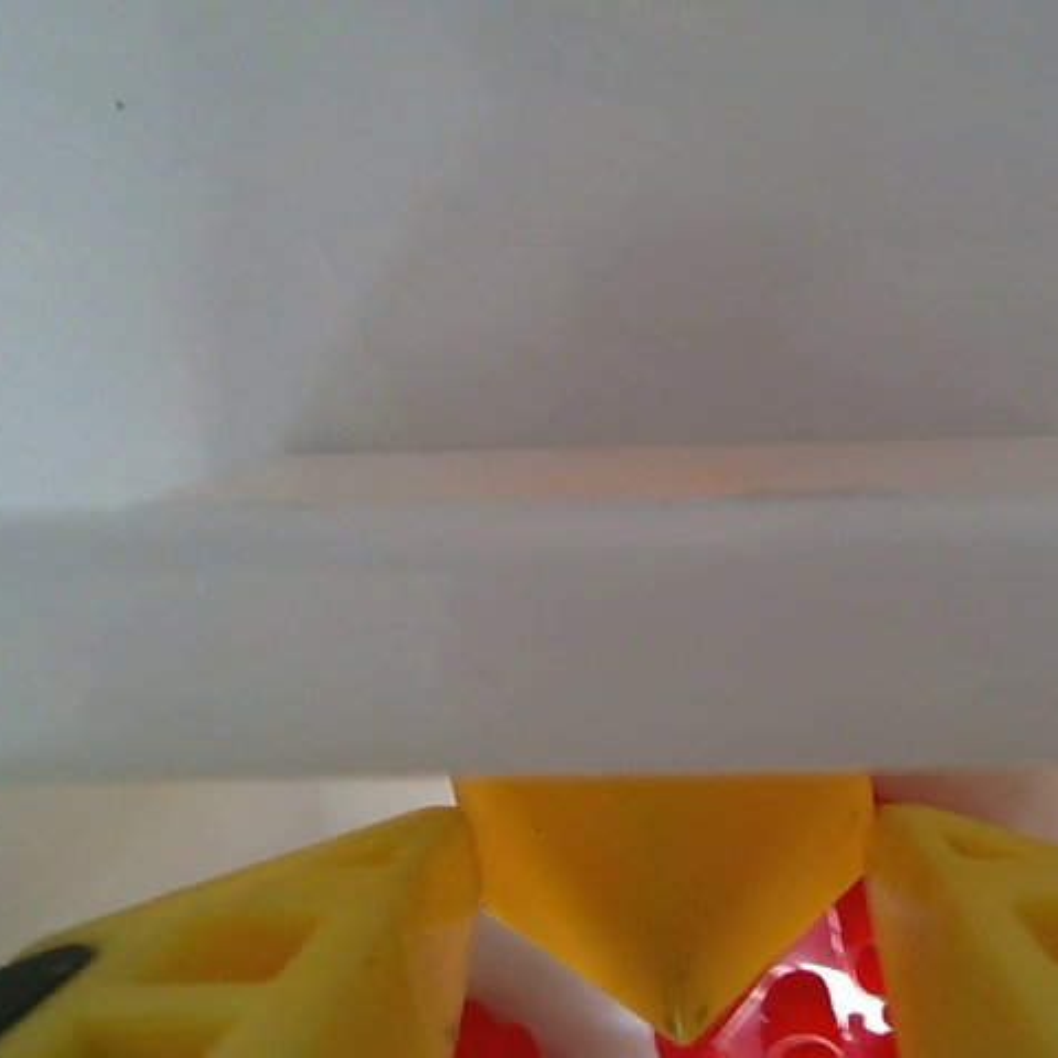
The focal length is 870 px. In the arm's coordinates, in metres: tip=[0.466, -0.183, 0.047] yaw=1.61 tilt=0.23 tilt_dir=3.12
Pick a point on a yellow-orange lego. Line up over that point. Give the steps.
Yellow-orange lego: at (666, 882)
Spot straight below the gripper: (670, 850)
Error right in the image ≈ 0.000 m
Error up in the image ≈ 0.003 m
Image right, in the arm's axes = (cos(yaw), sin(yaw)) = (cos(1.61), sin(1.61)) = (-0.039, 0.999)
Image up, in the arm's axes = (-sin(yaw), cos(yaw)) = (-0.999, -0.039)
Move = error right × image right + error up × image up = 0.000 × (-0.039, 0.999) + 0.003 × (-0.999, -0.039) = (-0.003, 0.000) m
Target = tip + move = (0.466, -0.183) + (-0.003, 0.000) = (0.463, -0.183) m
Distance to move = √((-0.003)² + 0.000²) = 0.003 m
Already lined up (within 0.02 m)? 0.003 < 0.02, so yes
